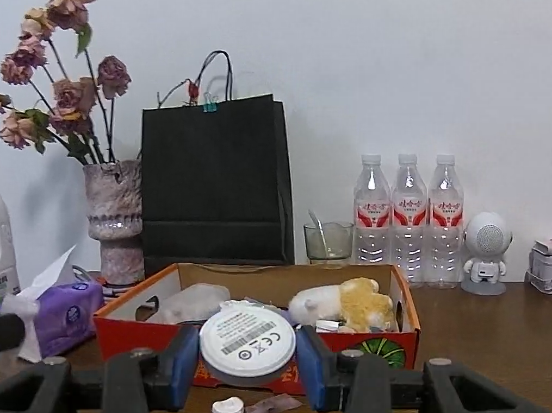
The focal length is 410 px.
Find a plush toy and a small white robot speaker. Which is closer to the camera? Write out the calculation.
Plush toy: at (353, 303), depth ~ 47.3 cm
Small white robot speaker: at (485, 236), depth ~ 56.5 cm
Comparison: 47.3 < 56.5
Closer: plush toy
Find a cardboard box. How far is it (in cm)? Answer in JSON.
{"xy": [120, 329], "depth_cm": 39.6}
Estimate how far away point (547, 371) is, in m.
0.33
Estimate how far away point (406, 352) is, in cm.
32.8
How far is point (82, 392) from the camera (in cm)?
8.6
